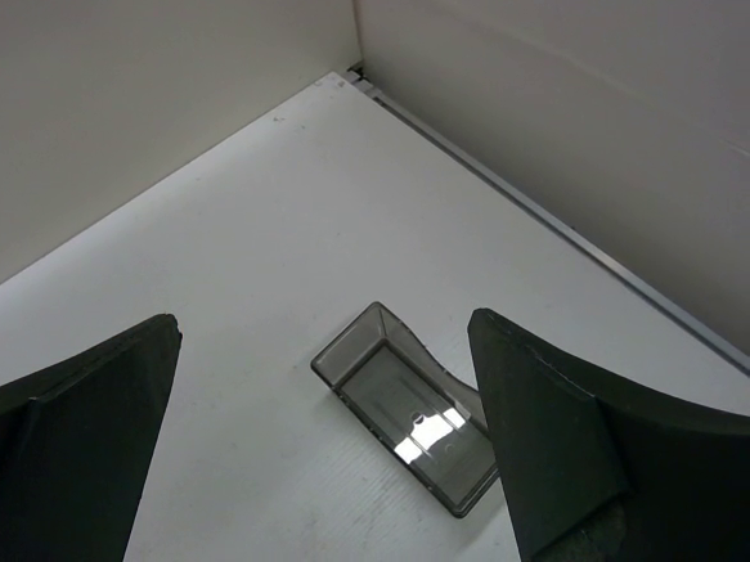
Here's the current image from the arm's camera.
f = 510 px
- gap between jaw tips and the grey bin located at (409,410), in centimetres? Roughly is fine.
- roughly 32cm
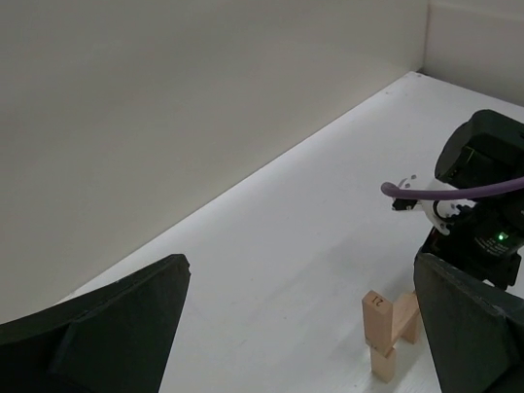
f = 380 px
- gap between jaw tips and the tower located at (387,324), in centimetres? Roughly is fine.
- roughly 23cm
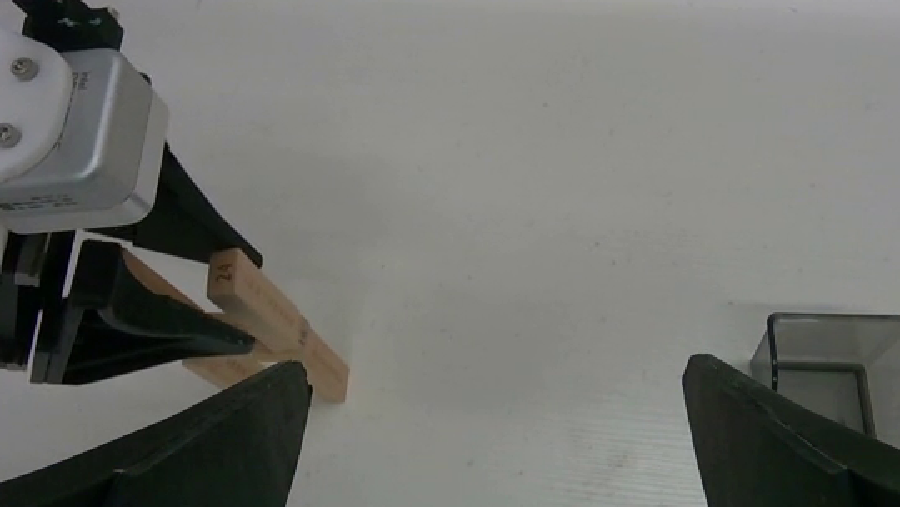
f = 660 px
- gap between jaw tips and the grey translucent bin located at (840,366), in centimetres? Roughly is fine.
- roughly 34cm
